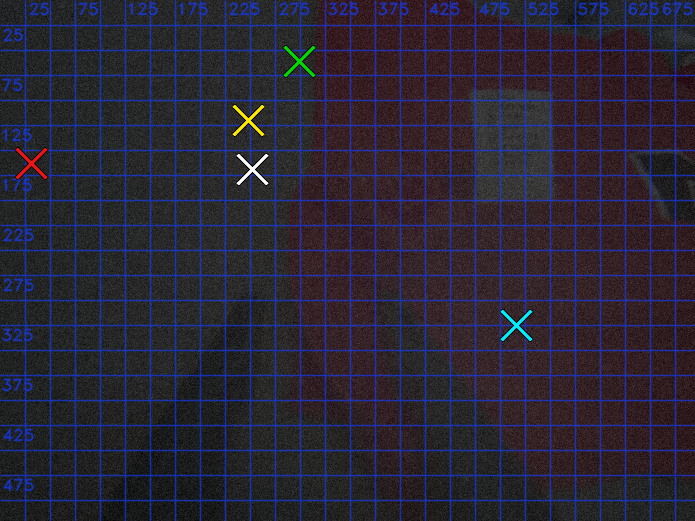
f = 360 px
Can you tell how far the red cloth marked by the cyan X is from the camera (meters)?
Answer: about 0.103 metres
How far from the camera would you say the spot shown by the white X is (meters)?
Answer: about 0.116 metres
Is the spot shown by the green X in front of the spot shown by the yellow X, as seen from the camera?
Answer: no
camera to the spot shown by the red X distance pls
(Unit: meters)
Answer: about 0.101 metres
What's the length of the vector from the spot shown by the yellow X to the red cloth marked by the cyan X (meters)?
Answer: about 0.110 metres
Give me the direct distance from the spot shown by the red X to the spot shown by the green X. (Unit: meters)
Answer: about 0.107 metres
